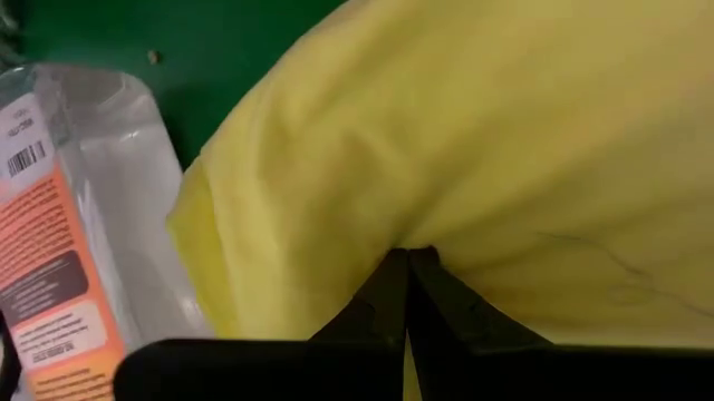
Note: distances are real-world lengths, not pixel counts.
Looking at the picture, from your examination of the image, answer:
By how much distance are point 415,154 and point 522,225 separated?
3.5 cm

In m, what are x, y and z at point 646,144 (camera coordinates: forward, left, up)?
(0.083, -0.066, 0.014)

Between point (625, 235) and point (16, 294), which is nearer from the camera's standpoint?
point (625, 235)

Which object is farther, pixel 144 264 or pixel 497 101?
pixel 144 264

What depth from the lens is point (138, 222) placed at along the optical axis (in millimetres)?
118

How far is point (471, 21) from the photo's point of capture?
0.309 feet

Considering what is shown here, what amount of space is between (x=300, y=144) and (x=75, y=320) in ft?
0.284

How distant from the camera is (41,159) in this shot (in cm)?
10.7

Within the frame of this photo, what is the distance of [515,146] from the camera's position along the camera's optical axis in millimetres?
93

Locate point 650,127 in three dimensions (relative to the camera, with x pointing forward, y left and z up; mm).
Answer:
(82, -67, 18)

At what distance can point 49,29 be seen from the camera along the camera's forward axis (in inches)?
6.94

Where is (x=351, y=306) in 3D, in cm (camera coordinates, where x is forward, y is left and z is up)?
(6.9, 0.2, -2.0)

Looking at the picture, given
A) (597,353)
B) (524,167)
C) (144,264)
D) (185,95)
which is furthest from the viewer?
(185,95)

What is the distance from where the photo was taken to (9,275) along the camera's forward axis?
119 millimetres

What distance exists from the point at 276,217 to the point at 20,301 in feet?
0.298

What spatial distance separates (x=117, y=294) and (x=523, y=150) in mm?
122

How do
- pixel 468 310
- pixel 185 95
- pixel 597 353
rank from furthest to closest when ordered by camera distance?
pixel 185 95 > pixel 468 310 > pixel 597 353

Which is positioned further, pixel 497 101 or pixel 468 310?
pixel 497 101

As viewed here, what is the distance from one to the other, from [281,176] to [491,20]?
0.239ft

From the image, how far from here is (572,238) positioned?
91mm

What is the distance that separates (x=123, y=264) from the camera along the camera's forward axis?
0.110 metres

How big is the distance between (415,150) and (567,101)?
39 millimetres

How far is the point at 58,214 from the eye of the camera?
107mm
